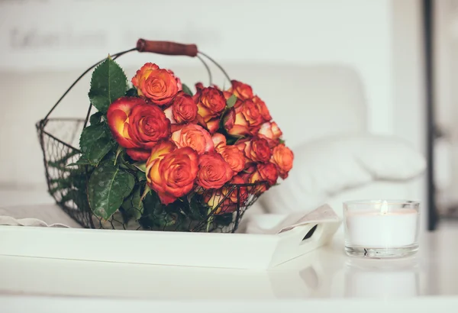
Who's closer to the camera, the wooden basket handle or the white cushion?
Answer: the wooden basket handle
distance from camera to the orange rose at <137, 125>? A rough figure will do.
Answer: approx. 88 cm
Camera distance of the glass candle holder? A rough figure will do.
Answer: approx. 94 cm
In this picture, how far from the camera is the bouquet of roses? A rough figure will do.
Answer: approx. 88 cm
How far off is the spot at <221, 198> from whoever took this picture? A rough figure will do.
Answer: approx. 94 cm
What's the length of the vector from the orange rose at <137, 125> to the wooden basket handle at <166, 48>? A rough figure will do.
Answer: approx. 23 cm
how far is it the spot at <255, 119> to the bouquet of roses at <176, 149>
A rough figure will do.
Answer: approx. 14 cm
